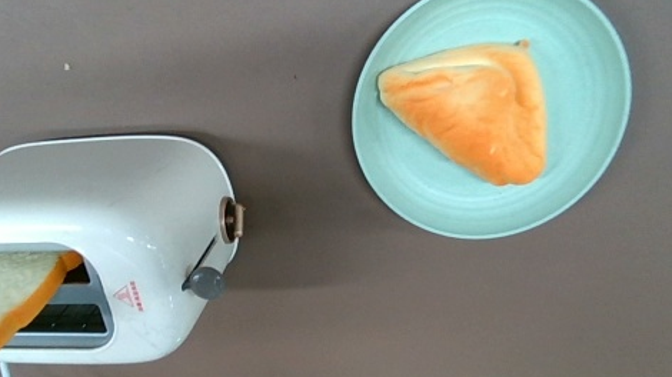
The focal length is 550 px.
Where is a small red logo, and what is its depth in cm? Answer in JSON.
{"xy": [132, 296], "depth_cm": 36.8}
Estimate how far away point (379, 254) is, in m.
0.51
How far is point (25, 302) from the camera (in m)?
0.35
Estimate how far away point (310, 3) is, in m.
0.41
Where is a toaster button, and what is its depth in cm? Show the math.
Pixel: (206, 280)
Opposite edges: (190, 276), (223, 290)
Apparent size = √((223 - 190)² + (290 - 276)²) = 36 px
Actual size ≈ 2.4 cm
Depth = focal length · actual size / apparent size = 550 · 2.4 / 36 = 36.7 cm
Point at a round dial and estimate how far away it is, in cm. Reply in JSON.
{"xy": [230, 217], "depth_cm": 46.2}
